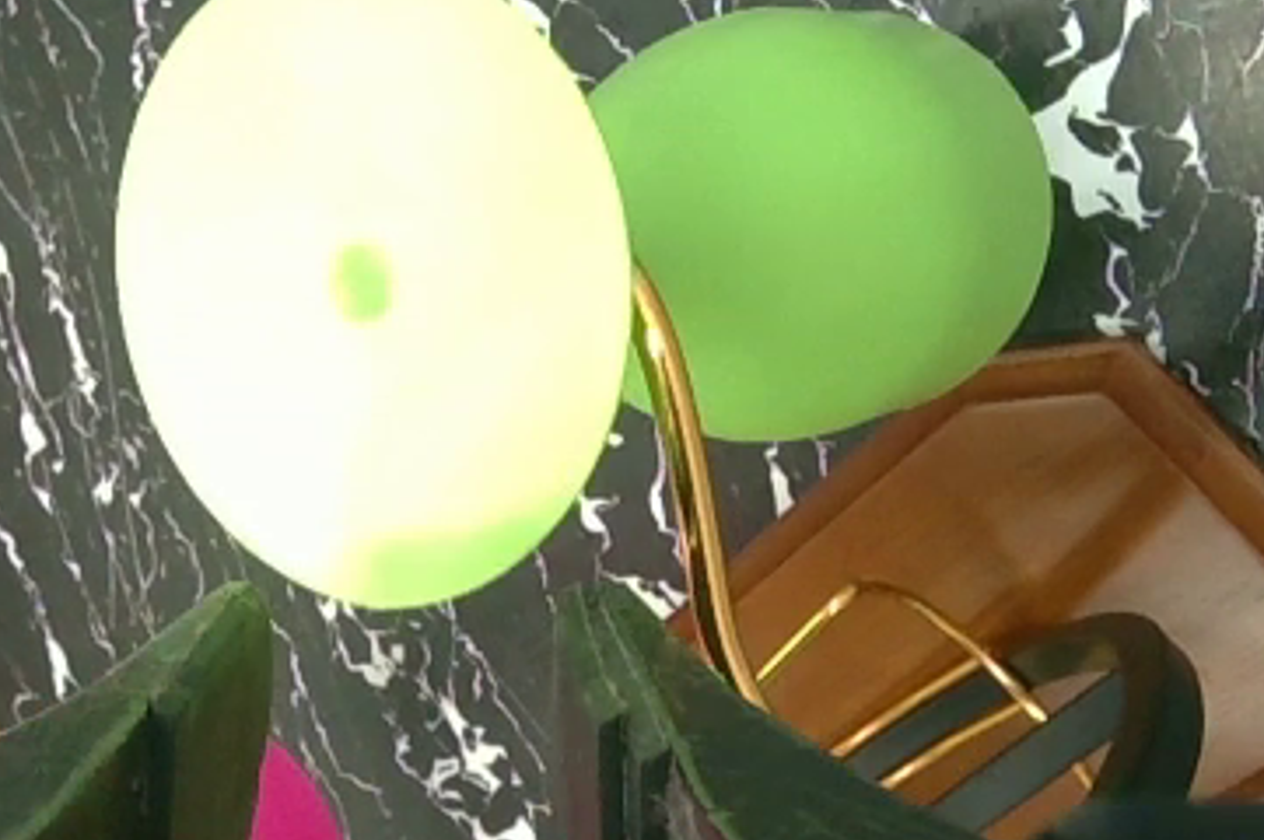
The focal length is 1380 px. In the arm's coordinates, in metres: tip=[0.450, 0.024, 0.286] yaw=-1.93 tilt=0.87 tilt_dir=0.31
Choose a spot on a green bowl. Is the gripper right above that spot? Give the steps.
Green bowl: pixel (831, 222)
Where the gripper would land: (434, 598)
Error right in the picture ≈ 0.005 m
Error up in the picture ≈ 0.036 m
Picture right, in the arm's axes = (cos(yaw), sin(yaw)) = (cos(-1.93), sin(-1.93)) = (-0.352, -0.936)
Picture up, in the arm's axes = (-sin(yaw), cos(yaw)) = (0.936, -0.352)
Move = error right × picture right + error up × picture up = 0.005 × (-0.352, -0.936) + 0.036 × (0.936, -0.352) = (0.032, -0.017) m
Goal = tip + move = (0.450, 0.024) + (0.032, -0.017) = (0.482, 0.007) m
Distance to move = √(0.032² + (-0.017)²) = 0.036 m
Lined up (within 0.02 m)? 0.036 ≥ 0.02, so no
